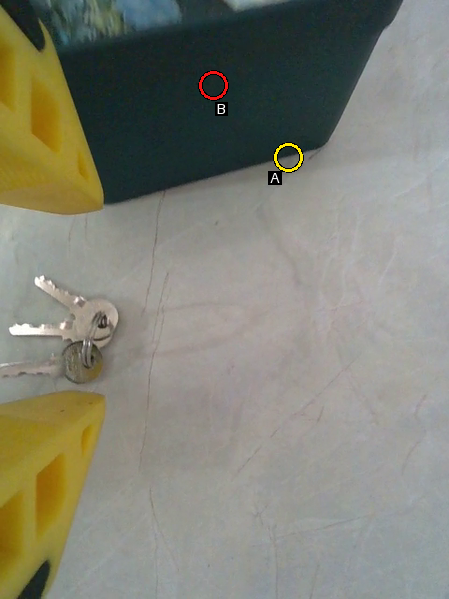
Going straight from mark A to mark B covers 6.7 cm.
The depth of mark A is 17.7 cm.
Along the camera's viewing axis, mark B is 11.9 cm out.
